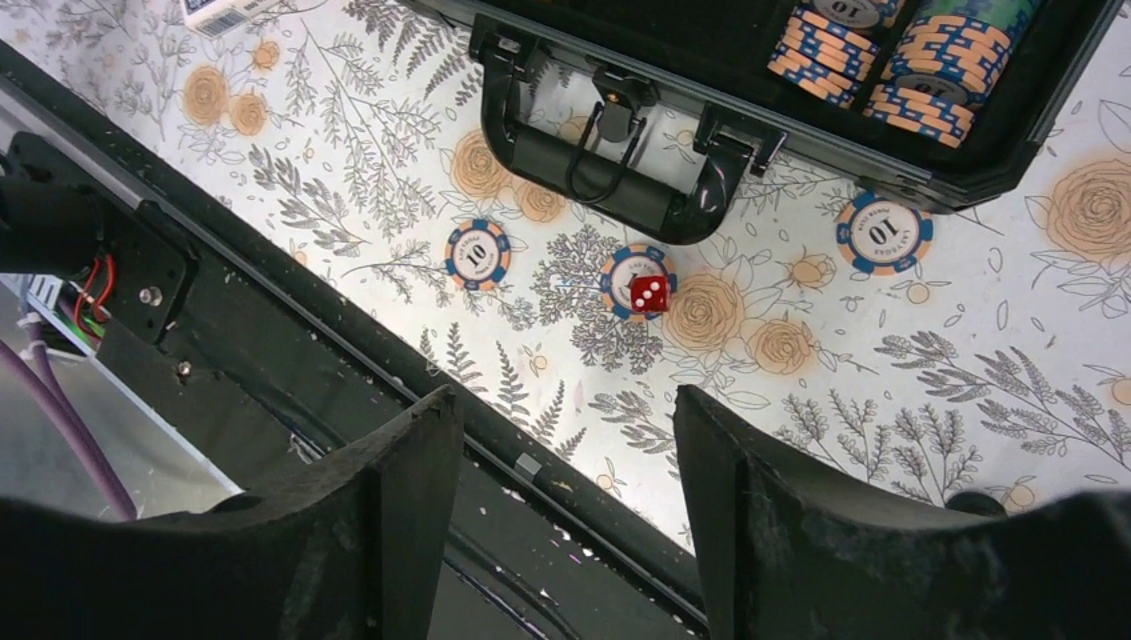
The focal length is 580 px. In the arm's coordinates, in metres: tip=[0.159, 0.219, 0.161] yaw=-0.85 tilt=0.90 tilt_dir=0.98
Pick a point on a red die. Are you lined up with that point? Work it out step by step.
Red die: at (650, 295)
Spot straight below the gripper: (666, 357)
Offset right in the picture ≈ -0.004 m
Offset up in the picture ≈ 0.032 m
Picture right, in the arm's axes = (cos(yaw), sin(yaw)) = (cos(-0.85), sin(-0.85)) = (0.660, -0.751)
Picture up, in the arm's axes = (-sin(yaw), cos(yaw)) = (0.751, 0.660)
Move = offset right × picture right + offset up × picture up = -0.004 × (0.660, -0.751) + 0.032 × (0.751, 0.660) = (0.021, 0.024) m
New position = tip + move = (0.159, 0.219) + (0.021, 0.024) = (0.180, 0.243) m
Length of the move = √(0.021² + 0.024²) = 0.032 m
Lined up (within 0.02 m)? 0.032 ≥ 0.02, so no
